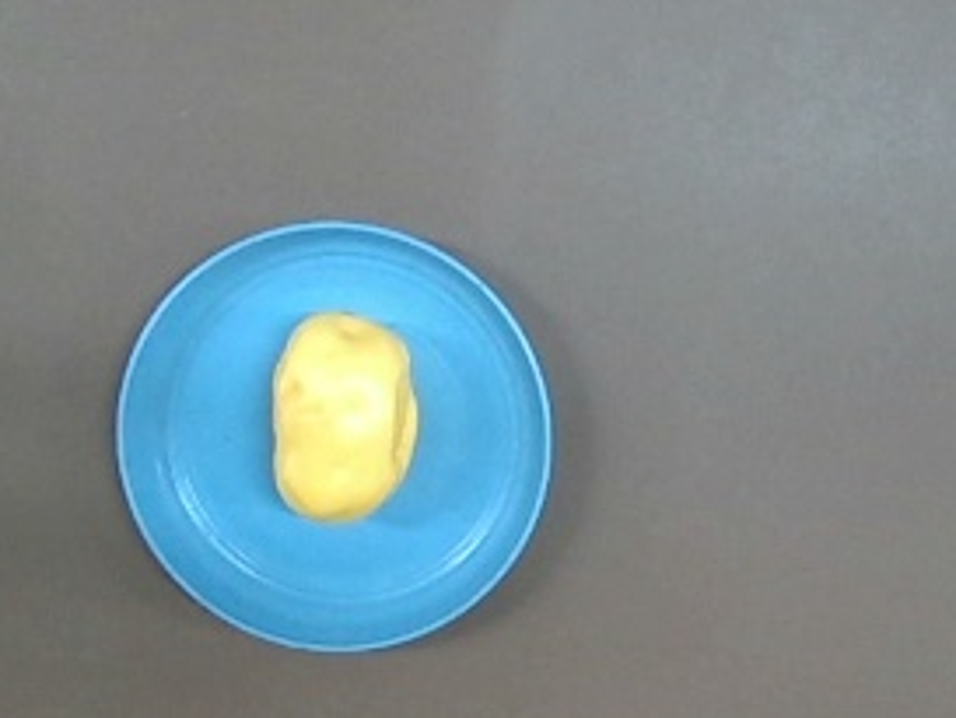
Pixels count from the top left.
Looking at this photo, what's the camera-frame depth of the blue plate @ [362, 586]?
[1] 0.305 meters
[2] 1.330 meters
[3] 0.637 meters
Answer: 3
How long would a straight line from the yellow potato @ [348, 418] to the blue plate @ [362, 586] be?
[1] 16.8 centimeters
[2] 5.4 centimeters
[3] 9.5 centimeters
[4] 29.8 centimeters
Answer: 3
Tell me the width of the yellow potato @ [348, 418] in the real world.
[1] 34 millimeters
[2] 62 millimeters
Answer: 2
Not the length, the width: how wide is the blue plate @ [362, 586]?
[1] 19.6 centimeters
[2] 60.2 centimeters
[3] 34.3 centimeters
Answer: 1
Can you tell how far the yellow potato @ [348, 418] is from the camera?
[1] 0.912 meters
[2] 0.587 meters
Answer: 2
